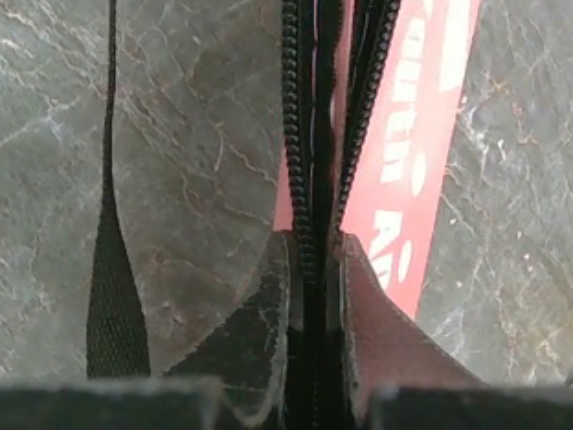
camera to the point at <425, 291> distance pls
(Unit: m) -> 0.31 meters
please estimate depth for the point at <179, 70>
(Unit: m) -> 0.24 meters
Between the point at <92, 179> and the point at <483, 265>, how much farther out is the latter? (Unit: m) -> 0.10 meters
